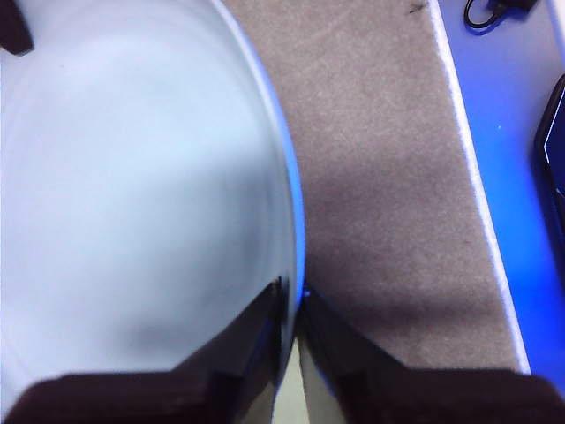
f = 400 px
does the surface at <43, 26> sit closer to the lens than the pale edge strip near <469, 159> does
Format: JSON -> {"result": true}
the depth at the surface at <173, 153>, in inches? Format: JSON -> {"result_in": 6.4}
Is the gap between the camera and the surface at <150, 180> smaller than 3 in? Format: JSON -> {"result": false}
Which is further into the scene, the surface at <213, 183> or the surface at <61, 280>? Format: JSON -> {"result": "surface at <61, 280>"}
